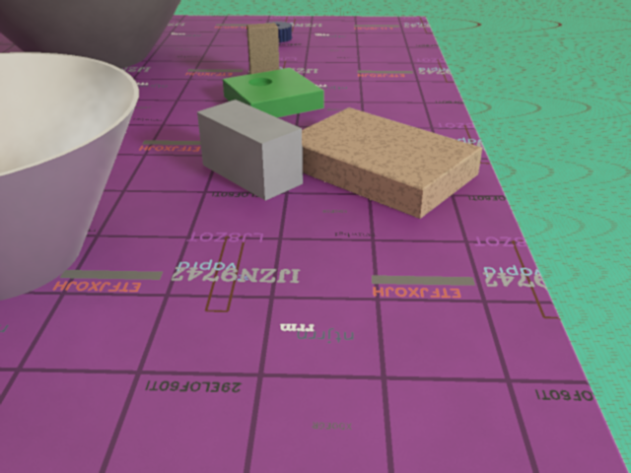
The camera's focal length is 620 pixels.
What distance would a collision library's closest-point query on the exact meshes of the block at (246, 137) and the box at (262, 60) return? Roughly 13.3 cm.
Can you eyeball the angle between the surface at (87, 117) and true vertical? Roughly 27 degrees.
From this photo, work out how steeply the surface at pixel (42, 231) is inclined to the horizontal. Roughly 62 degrees.
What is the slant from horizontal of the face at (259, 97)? Roughly 2 degrees.
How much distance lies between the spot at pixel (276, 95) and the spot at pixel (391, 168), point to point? Roughly 15.8 cm.
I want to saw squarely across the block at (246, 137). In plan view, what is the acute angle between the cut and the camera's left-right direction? Roughly 43 degrees.
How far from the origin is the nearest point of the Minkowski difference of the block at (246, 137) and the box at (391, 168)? Roughly 0.7 cm.
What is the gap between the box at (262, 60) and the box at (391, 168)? Roughly 12.1 cm.
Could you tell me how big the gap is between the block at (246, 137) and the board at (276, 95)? Roughly 5.2 cm.
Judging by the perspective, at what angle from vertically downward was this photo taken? Roughly 56 degrees.
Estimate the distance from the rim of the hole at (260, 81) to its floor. Roughly 0.4 cm.
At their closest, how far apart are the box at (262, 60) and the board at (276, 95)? Roughly 0.6 cm.
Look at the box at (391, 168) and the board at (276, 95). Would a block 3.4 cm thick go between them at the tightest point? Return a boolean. True
